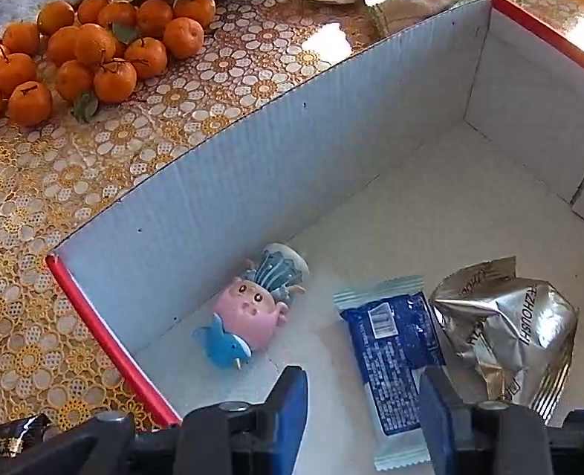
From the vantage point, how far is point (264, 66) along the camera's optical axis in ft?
1.38

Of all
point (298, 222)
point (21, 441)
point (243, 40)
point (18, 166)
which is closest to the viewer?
point (21, 441)

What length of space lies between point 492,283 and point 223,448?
0.698 ft

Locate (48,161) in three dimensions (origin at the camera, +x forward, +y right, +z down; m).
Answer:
(0.377, -0.179, -0.055)

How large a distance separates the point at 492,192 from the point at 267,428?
0.933 ft

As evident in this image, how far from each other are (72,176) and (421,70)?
0.24 metres

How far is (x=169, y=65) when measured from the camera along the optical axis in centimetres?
42.9

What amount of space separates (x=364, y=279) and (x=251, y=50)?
22.7 centimetres

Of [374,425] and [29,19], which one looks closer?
[374,425]

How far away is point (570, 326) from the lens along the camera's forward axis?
0.25m

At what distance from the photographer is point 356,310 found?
28.8cm

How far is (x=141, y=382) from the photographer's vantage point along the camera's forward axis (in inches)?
6.92

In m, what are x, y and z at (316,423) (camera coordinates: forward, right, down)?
(0.267, 0.011, 0.092)

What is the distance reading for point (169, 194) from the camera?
0.23 metres

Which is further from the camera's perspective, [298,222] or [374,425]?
[298,222]

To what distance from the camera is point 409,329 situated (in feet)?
0.91

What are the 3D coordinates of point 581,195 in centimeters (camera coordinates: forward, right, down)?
(31.9, 18.3, -2.8)

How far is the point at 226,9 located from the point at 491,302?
359 mm

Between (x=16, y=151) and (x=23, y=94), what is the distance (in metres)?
0.04

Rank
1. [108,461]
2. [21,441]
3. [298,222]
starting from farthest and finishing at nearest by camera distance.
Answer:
1. [298,222]
2. [21,441]
3. [108,461]

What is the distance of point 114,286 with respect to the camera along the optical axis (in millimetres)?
242

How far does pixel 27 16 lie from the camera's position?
1.561 feet

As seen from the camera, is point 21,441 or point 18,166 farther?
point 18,166
